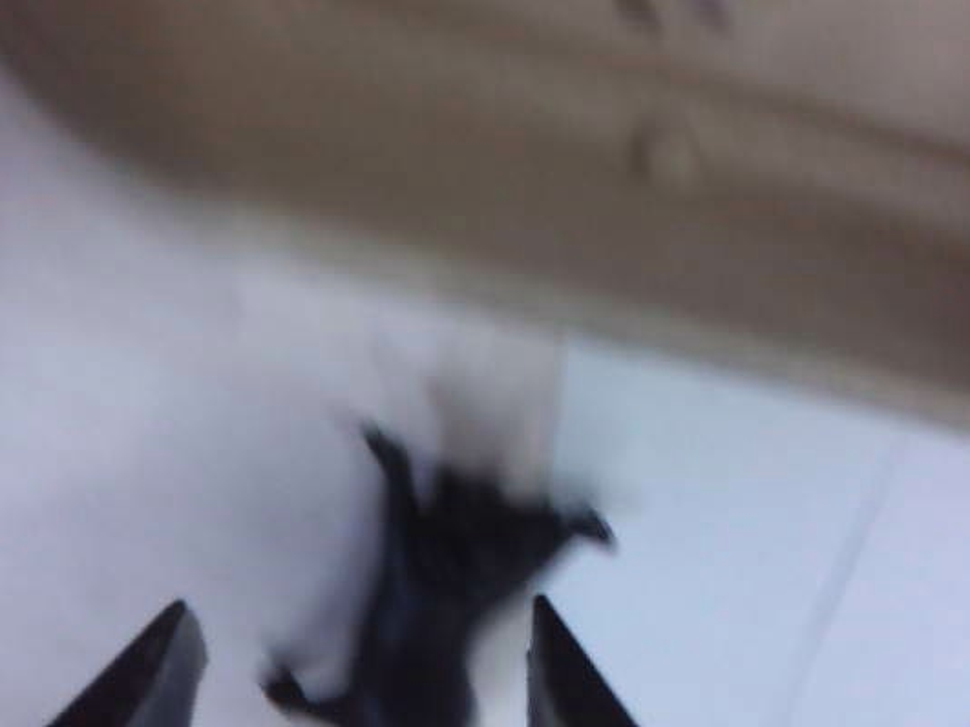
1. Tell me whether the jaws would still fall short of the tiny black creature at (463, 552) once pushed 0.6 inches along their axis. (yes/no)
yes
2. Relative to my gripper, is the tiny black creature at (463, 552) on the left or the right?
right
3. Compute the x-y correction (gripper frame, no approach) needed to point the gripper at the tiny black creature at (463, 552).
right by 0.4 inches, down by 1.0 inches
